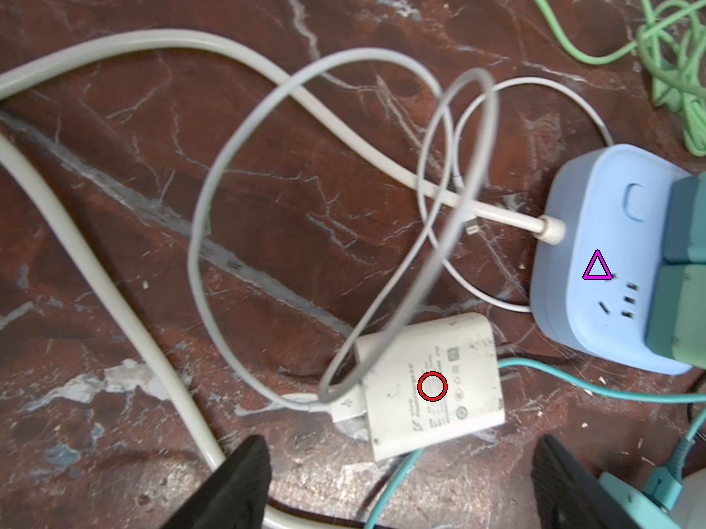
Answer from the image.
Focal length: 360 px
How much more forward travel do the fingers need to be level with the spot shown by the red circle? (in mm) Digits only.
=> 50
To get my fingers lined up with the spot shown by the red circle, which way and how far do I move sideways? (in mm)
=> 14 right
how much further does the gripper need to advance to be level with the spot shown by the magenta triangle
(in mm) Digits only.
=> 86
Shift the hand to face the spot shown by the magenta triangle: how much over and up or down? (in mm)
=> 93 right; 6 up
